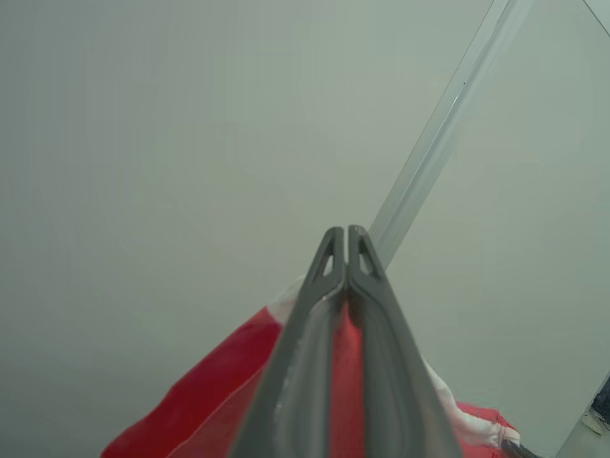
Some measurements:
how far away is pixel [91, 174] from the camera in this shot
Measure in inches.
15.1 inches.
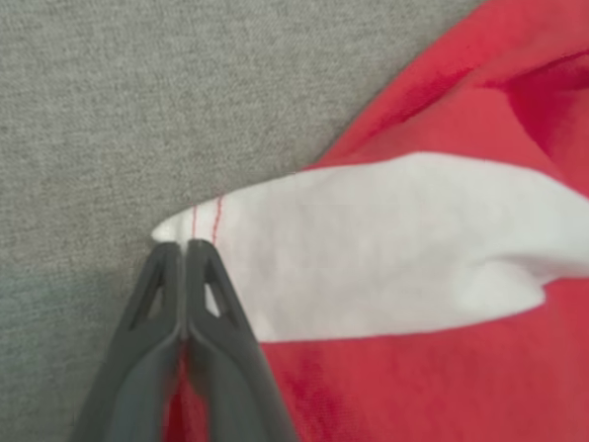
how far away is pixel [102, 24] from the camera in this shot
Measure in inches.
4.5 inches.
